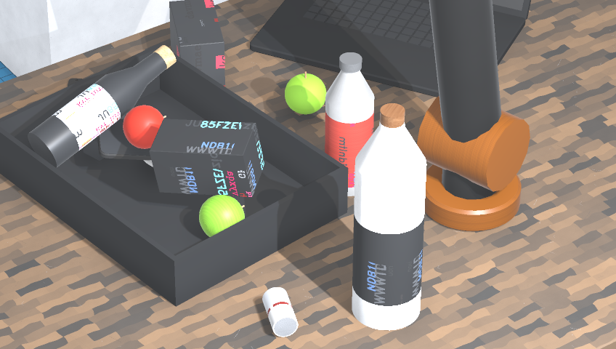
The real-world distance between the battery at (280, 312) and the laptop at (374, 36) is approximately 2.2 ft.
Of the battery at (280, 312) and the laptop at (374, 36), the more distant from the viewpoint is the laptop.
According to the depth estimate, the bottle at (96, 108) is 10.6 ft from the camera.
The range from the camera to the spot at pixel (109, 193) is 10.7 ft.
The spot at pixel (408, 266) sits 9.8 ft from the camera.
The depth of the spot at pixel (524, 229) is 10.6 ft.
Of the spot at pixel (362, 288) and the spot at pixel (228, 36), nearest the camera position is the spot at pixel (362, 288).
